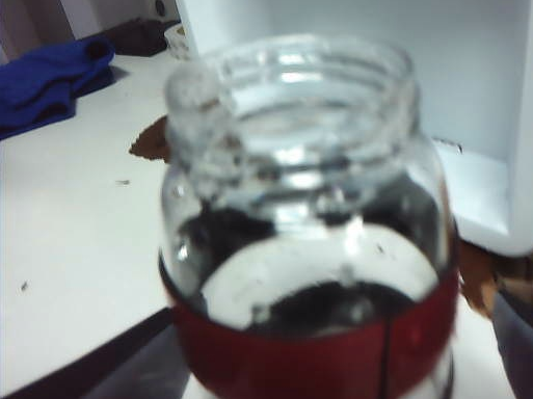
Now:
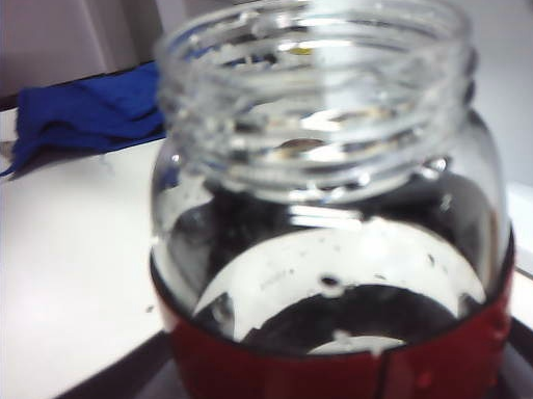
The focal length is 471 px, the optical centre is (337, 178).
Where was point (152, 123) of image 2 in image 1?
[36, 110]
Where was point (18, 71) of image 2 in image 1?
out of view
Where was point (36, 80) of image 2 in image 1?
out of view
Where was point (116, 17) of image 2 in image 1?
[16, 10]
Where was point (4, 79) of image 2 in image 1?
out of view
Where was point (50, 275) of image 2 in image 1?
out of view
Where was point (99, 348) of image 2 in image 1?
out of view
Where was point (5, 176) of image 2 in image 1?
out of view
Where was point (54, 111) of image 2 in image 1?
out of view
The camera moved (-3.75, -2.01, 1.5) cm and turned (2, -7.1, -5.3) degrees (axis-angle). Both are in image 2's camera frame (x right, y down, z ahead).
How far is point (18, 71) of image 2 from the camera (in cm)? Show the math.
In image 1: out of view, so can't triangulate
Depth ≈ 306.0 cm
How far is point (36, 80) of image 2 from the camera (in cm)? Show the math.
In image 1: out of view, so can't triangulate
Depth ≈ 314.3 cm
